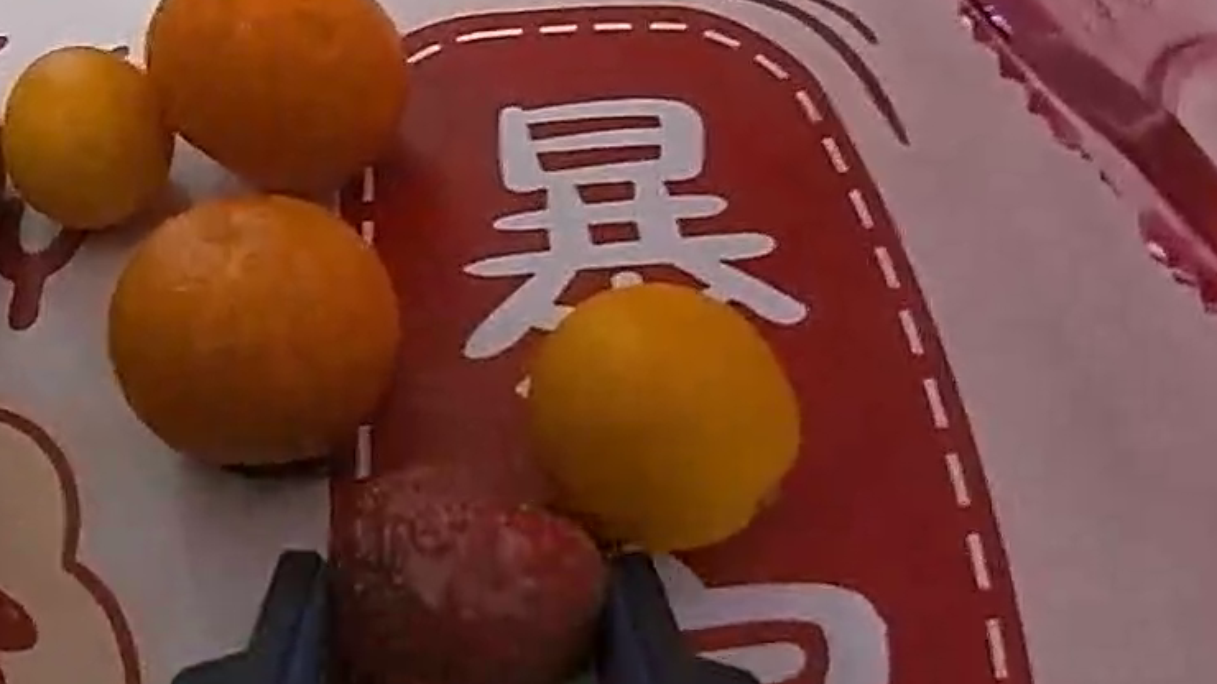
Question: the yellow-orange fruit located at 660,418, width
Report lengths in centimetres. Roughly is fine.
Answer: 3

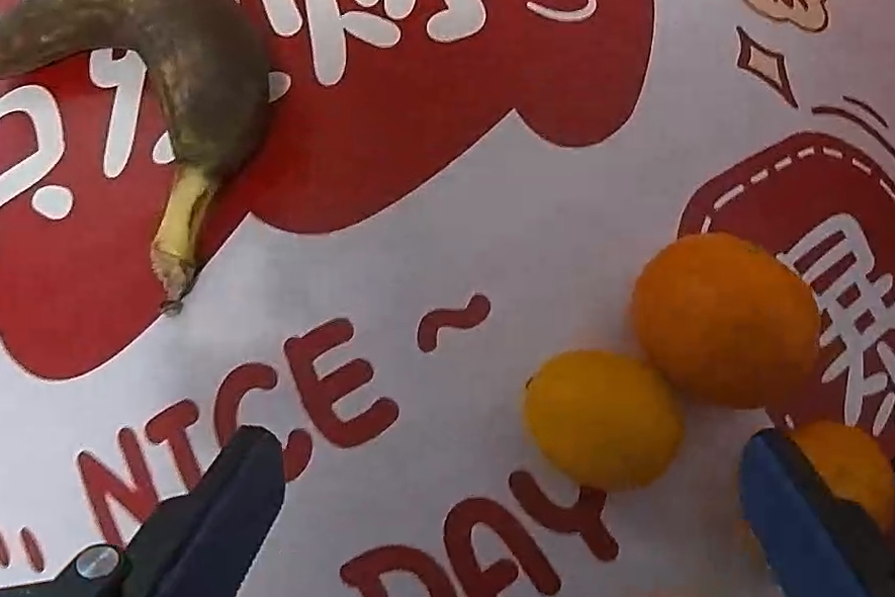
Question: the small orange located at 603,417, width
Report lengths in centimetres. Roughly is fine.
Answer: 4

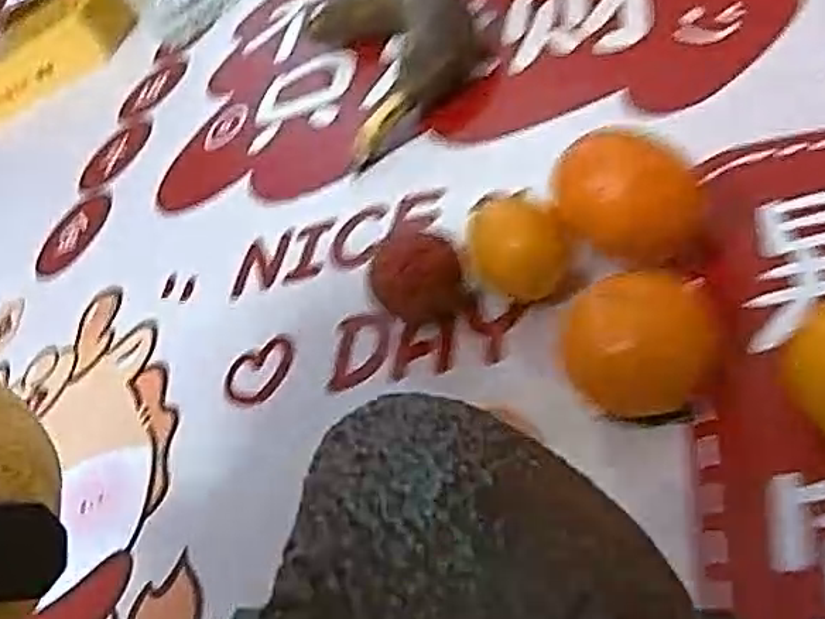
Question: the lychee located at 417,276, width
Report lengths in centimetres. Roughly is fine.
Answer: 3

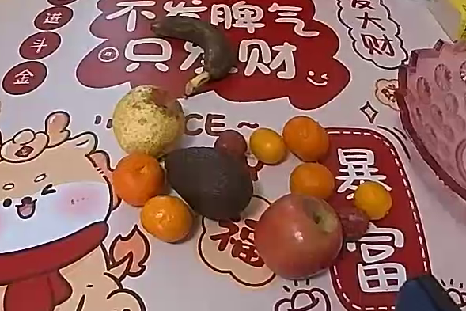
Question: the dark avocado located at 209,181, width
Report lengths in centimetres. Roughly is fine.
Answer: 6

